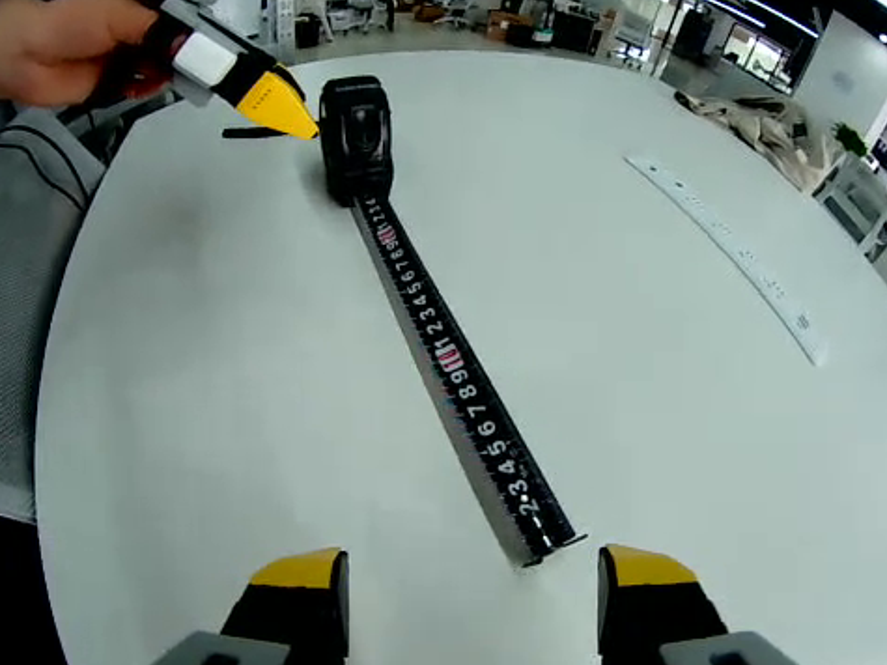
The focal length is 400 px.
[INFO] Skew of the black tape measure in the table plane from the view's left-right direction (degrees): 67
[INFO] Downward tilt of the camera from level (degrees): 53
